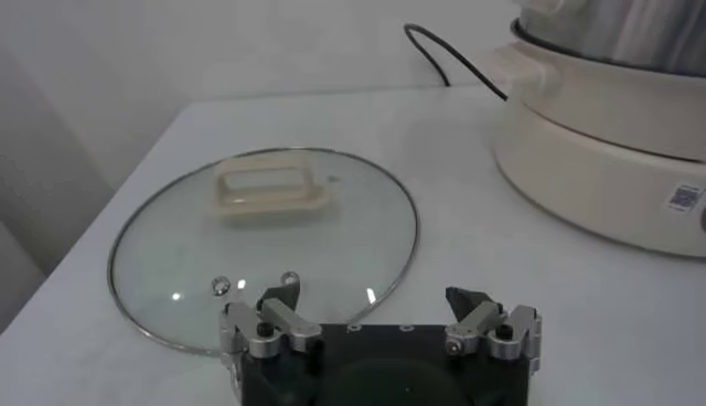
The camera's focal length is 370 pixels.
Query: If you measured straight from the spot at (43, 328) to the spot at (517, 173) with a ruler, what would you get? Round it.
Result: 42 centimeters
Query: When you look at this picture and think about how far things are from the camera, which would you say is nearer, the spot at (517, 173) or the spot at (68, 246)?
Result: The spot at (517, 173)
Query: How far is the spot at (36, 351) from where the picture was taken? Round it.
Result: 25 centimeters
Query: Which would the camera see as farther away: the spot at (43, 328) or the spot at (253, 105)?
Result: The spot at (253, 105)
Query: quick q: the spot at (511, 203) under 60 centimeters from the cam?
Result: Yep
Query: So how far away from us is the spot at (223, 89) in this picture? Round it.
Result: 59 centimeters
